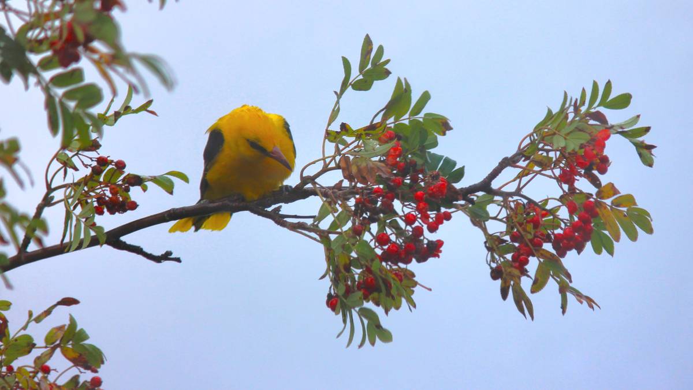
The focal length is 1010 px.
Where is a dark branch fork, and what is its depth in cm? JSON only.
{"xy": [237, 206], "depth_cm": 86.1}
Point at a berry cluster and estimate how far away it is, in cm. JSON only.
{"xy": [115, 190], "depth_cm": 86.0}
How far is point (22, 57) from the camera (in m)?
0.610
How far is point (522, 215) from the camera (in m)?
0.814
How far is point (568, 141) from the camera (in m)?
0.797
